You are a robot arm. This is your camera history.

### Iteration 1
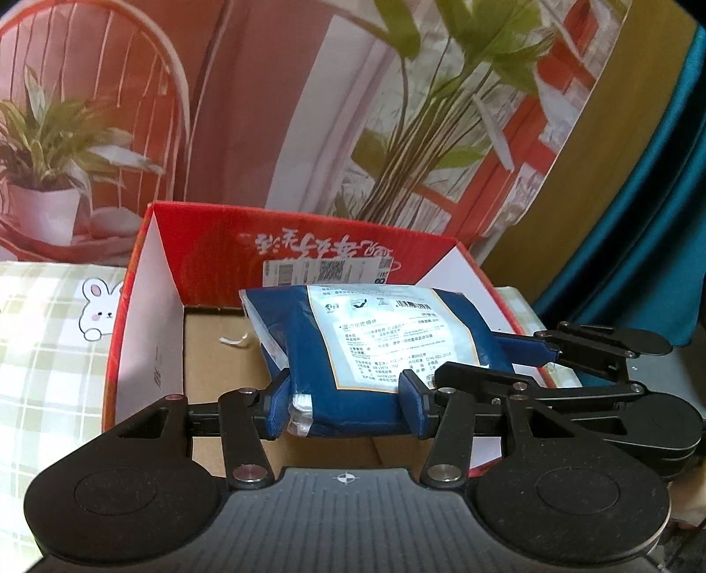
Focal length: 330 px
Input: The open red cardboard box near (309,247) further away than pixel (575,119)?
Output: nope
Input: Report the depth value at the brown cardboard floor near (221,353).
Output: approx. 27.9 cm
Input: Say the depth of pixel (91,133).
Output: approx. 25.0 cm
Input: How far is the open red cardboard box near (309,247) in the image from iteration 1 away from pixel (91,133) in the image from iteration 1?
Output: approx. 29.0 cm

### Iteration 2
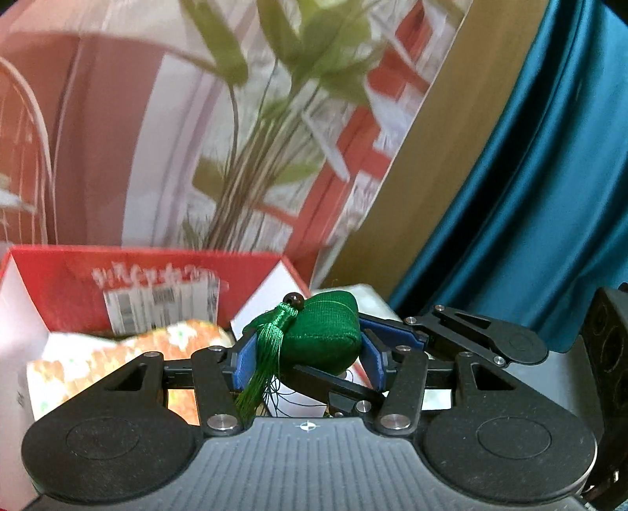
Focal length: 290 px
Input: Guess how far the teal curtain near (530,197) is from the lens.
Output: approx. 44.8 cm

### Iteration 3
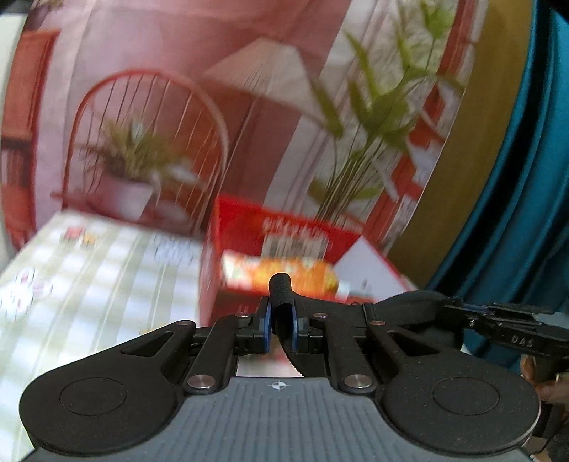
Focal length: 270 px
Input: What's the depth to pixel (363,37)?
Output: approx. 42.4 cm
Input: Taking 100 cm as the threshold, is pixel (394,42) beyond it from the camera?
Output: nope
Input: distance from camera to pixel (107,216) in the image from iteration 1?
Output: approx. 33.2 cm

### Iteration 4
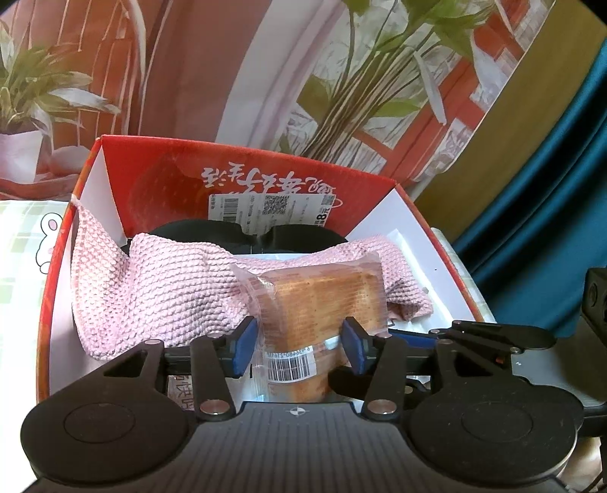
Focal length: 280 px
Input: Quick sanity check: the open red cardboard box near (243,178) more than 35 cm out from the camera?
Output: nope
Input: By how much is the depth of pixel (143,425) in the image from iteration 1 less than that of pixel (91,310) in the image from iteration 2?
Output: 16.0 cm
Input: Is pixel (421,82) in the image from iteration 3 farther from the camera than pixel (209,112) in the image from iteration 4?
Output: yep
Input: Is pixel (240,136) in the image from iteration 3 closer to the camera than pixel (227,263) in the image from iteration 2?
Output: nope
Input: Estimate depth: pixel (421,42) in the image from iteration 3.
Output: approx. 42.8 cm
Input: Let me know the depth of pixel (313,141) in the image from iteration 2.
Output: approx. 40.0 cm
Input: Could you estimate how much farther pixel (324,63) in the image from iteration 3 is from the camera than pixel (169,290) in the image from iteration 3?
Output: approx. 7.5 cm
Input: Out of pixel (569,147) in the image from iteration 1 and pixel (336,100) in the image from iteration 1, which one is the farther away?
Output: pixel (569,147) in the image from iteration 1
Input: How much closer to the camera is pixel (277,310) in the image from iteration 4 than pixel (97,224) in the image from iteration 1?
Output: 19.0 cm
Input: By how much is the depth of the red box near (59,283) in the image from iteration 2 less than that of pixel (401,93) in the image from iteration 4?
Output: 14.4 cm
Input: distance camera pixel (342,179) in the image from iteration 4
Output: approx. 26.9 cm
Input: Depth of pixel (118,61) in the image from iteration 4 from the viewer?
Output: approx. 20.9 cm
